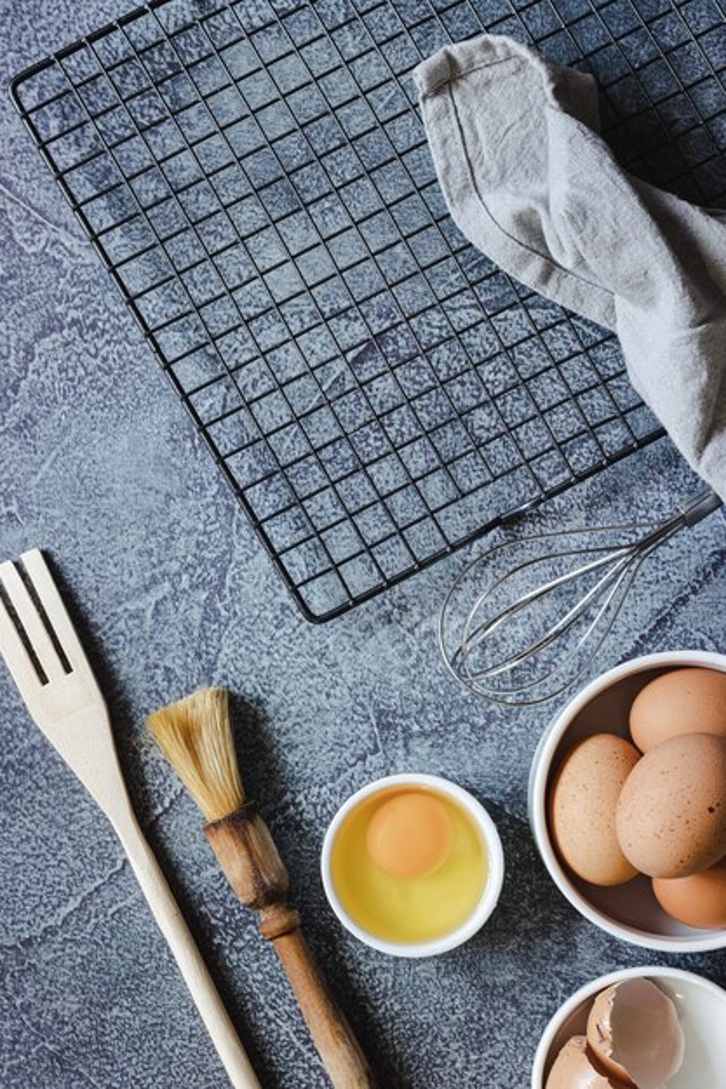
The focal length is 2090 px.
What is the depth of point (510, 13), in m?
0.805
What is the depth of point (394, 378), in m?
0.814
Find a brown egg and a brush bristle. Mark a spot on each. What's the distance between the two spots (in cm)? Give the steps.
Brown egg: at (592, 808), depth ~ 75.8 cm
Brush bristle: at (202, 750), depth ~ 81.3 cm
Gap in the image plane ~ 14.7 cm
Depth gap = 81.3 - 75.8 = 5.5 cm
Straight-line distance = sqrt(gap in the image plane**2 + depth gap**2) = sqrt(14.7**2 + 5.5**2) = 15.7 cm
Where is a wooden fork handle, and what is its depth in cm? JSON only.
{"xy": [187, 954], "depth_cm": 82.1}
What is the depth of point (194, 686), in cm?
83.3
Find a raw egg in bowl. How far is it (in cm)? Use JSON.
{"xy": [413, 865], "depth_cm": 80.9}
